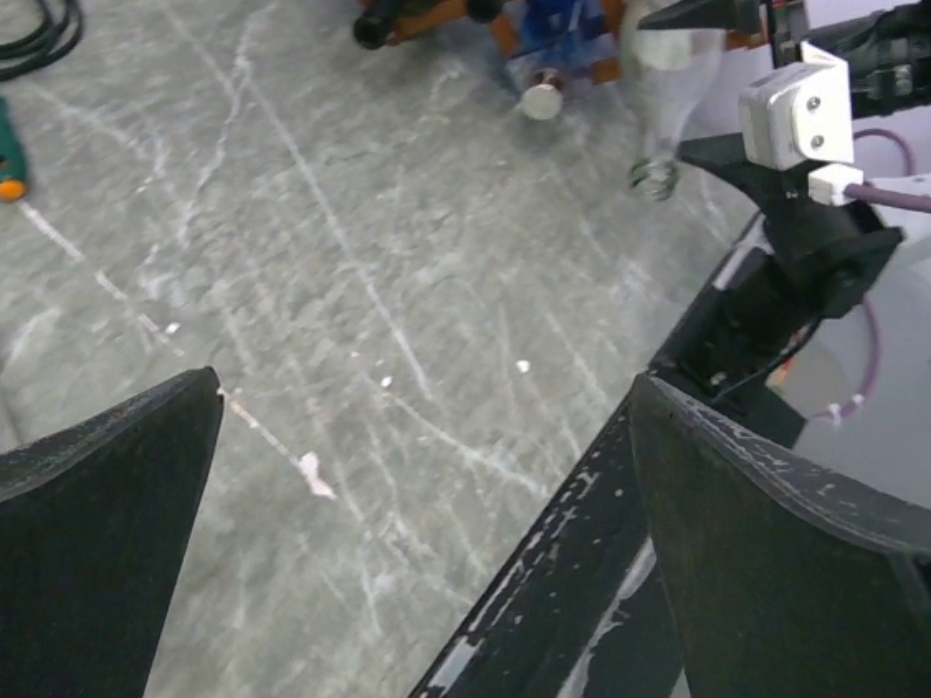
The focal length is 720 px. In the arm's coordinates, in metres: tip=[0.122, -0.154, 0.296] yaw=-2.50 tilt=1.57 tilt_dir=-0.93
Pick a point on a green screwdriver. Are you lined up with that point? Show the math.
Green screwdriver: pixel (2, 152)
Going straight down, the gripper lands at: (269, 673)
Gap right in the image ≈ -0.225 m
Gap up in the image ≈ 0.288 m
Image right, in the arm's axes = (cos(yaw), sin(yaw)) = (cos(-2.50), sin(-2.50)) = (-0.801, -0.598)
Image up, in the arm's axes = (-sin(yaw), cos(yaw)) = (0.598, -0.801)
Move = gap right · image right + gap up · image up = -0.225 · (-0.801, -0.598) + 0.288 · (0.598, -0.801) = (0.352, -0.096) m
Target = tip + move = (0.122, -0.154) + (0.352, -0.096) = (0.474, -0.250) m
Length of the move = √(0.352² + (-0.096)²) = 0.365 m
Lined up (within 0.02 m)? 0.365 ≥ 0.02, so no
